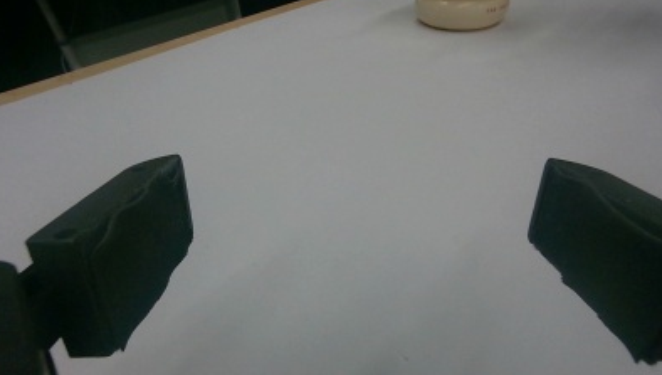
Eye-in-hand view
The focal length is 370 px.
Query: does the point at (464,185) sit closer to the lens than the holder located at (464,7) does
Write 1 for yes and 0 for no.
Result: 1
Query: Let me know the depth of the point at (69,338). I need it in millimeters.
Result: 64
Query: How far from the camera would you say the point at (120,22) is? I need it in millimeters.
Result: 1592
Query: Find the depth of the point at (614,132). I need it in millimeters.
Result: 240
